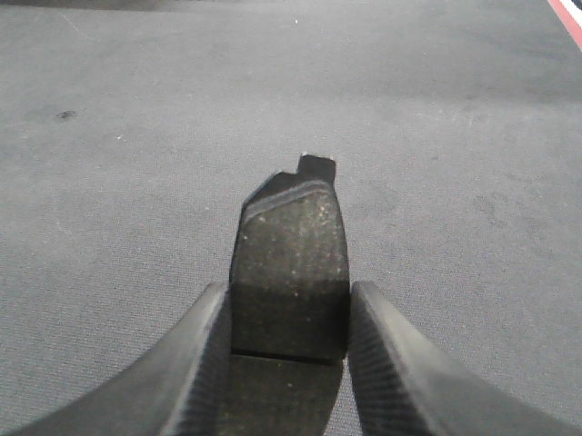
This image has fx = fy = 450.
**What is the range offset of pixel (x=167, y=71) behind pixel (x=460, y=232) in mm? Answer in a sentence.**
The distance from the camera to pixel (x=167, y=71) minus the distance to pixel (x=460, y=232) comes out to 262 millimetres.

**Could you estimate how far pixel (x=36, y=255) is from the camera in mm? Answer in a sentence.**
The estimated depth of pixel (x=36, y=255) from the camera is 412 millimetres.

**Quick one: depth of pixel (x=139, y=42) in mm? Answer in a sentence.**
From where the picture was taken, pixel (x=139, y=42) is about 755 millimetres away.

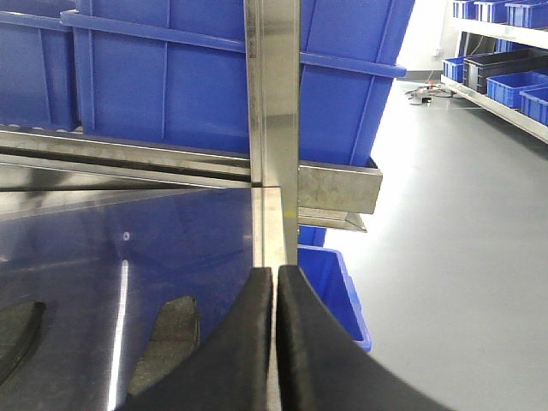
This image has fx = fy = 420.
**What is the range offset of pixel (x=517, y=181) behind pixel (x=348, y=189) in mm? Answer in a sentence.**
The distance from the camera to pixel (x=517, y=181) minus the distance to pixel (x=348, y=189) comes out to 2074 millimetres.

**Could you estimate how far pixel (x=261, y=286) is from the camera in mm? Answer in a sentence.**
The estimated depth of pixel (x=261, y=286) from the camera is 109 millimetres.

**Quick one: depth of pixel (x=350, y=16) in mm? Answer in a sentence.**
From where the picture was taken, pixel (x=350, y=16) is about 574 millimetres away.

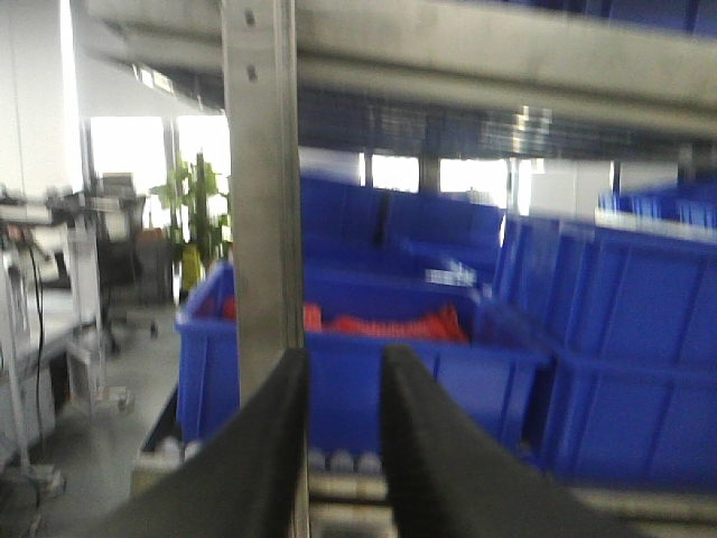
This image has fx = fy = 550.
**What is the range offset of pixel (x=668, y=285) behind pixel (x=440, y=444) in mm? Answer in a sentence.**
The distance from the camera to pixel (x=668, y=285) minus the distance to pixel (x=440, y=444) comes out to 591 millimetres.

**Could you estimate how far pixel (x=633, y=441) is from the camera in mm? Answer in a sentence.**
The estimated depth of pixel (x=633, y=441) from the camera is 701 millimetres.

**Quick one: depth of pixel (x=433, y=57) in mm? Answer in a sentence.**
From where the picture was taken, pixel (x=433, y=57) is about 533 millimetres away.

